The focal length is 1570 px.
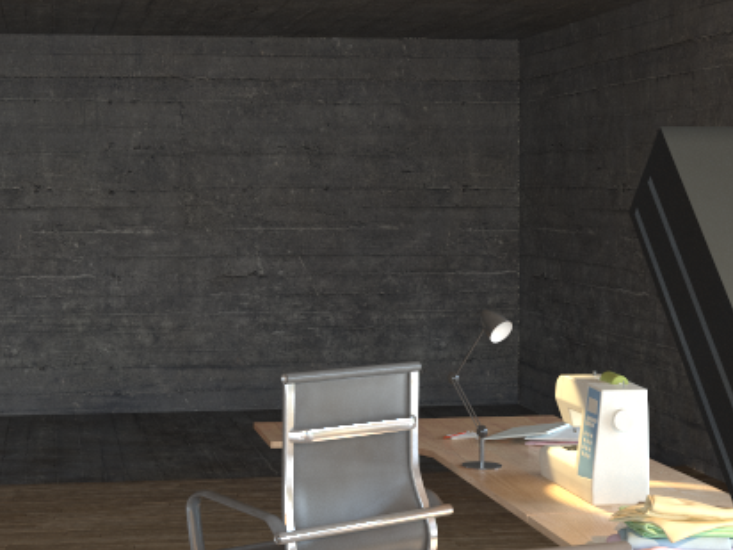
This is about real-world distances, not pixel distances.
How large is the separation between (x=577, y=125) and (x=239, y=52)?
2427mm

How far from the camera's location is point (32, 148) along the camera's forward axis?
1056 cm

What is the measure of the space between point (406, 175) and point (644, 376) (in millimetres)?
2789

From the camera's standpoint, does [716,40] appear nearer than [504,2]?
Yes

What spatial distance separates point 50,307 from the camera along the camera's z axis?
34.9 feet

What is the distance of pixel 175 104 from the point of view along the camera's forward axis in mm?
10738

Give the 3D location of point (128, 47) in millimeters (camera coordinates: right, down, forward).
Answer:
(-1631, -1563, 10654)

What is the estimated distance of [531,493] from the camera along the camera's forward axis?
3769 mm

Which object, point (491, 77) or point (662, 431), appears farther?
point (491, 77)

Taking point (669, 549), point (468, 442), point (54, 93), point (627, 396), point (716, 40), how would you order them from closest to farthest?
1. point (669, 549)
2. point (627, 396)
3. point (468, 442)
4. point (716, 40)
5. point (54, 93)

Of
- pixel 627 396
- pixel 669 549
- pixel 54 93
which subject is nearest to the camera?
pixel 669 549

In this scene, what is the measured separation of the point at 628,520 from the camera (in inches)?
122

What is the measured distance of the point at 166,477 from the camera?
8371 millimetres

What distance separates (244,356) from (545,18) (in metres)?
3.13

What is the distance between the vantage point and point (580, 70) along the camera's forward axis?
9921 millimetres

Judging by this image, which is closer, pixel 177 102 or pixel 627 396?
pixel 627 396

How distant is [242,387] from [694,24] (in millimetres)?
4289

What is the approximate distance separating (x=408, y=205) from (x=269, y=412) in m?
1.75

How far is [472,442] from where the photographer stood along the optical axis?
4524mm

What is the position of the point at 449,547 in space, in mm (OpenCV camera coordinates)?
(332, 1105, 6468)

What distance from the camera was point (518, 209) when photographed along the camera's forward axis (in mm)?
11259

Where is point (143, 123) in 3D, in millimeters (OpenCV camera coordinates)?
(-1536, -1041, 10699)

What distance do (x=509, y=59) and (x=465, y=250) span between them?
1391mm
